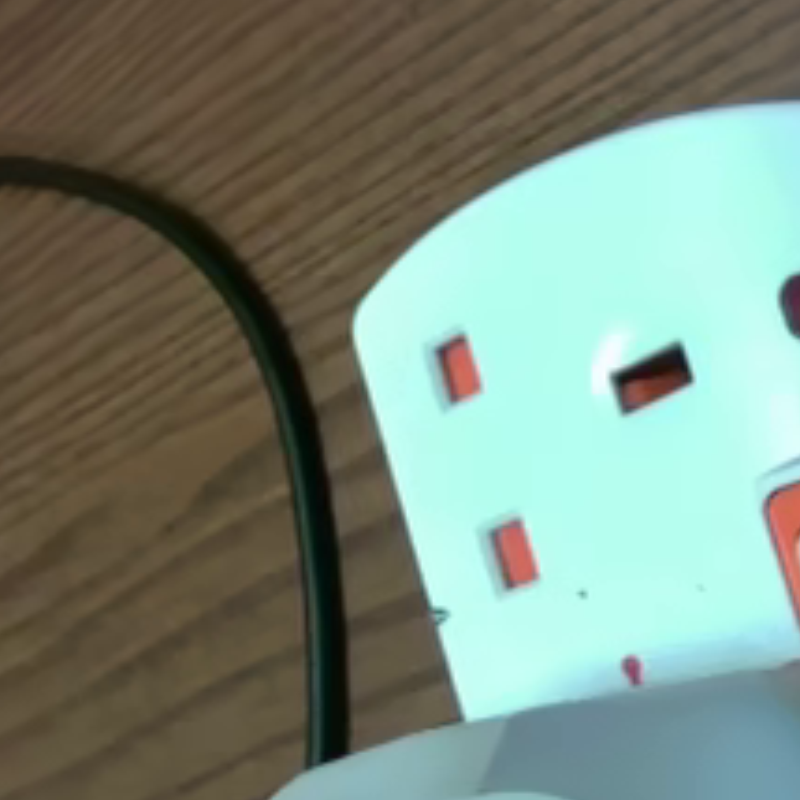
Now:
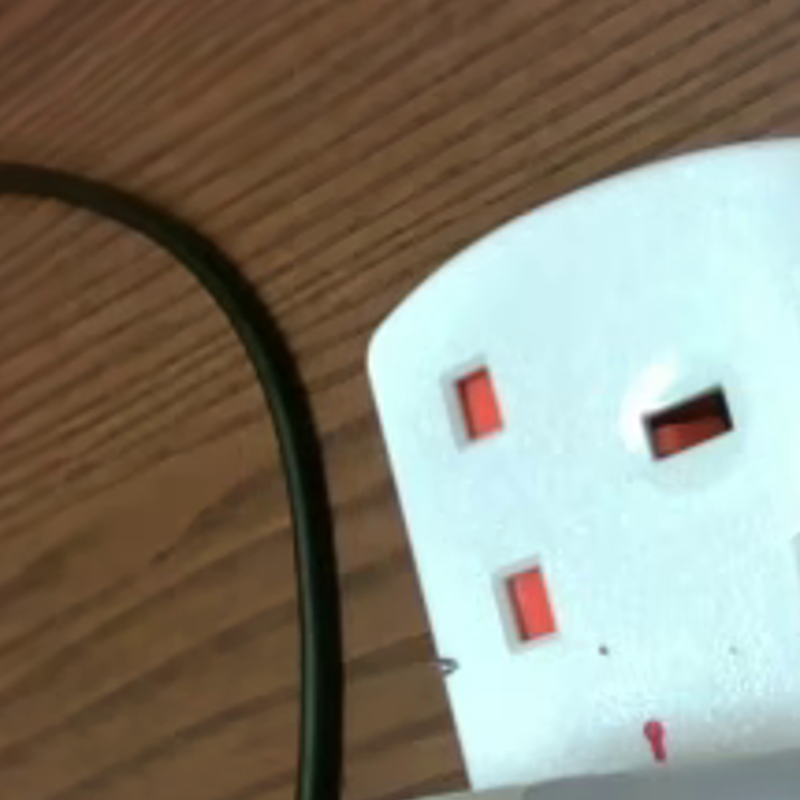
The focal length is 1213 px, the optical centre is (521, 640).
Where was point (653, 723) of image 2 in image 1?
[630, 658]
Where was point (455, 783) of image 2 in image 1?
[450, 722]
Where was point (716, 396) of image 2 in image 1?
[676, 351]
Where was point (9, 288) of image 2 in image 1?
[12, 276]
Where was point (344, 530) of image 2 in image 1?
[340, 495]
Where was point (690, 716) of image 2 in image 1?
[662, 649]
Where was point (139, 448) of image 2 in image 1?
[144, 425]
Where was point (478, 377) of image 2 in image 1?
[457, 343]
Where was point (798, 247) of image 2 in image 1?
[747, 208]
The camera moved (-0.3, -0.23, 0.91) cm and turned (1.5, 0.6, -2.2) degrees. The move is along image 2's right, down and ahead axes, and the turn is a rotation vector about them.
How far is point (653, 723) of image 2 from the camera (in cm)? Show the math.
Match in image 1: (630, 658)
Lens distortion: small
Corrected for the turn = (630, 658) rotated by (-1.5, -0.6, 2.2) degrees = (616, 694)
Disparity in x = 616 − 653 = -37 px
Pixels from centre = 616 − 521 = 95 px
Depth = (focal length × move right − pixels from centre × move ahead) ÷ disparity = (1213 × (-0.3) − 95 × 0.91) ÷ (-37) = (-363.9 − 86.45) ÷ (-37) = -450.35 ÷ (-37) = 12.2 cm
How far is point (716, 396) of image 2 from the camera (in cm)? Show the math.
Match in image 1: (676, 351)
Lens distortion: small
Corrected for the turn = (676, 351) rotated by (-1.5, -0.6, 2.2) degrees = (673, 391)
Disparity in x = 673 − 716 = -43 px
Pixels from centre = 673 − 521 = 152 px
Depth = (focal length × move right − pixels from centre × move ahead) ÷ disparity = (1213 × (-0.3) − 152 × 0.91) ÷ (-43) = (-363.9 − 138.32) ÷ (-43) = -502.22 ÷ (-43) = 11.7 cm
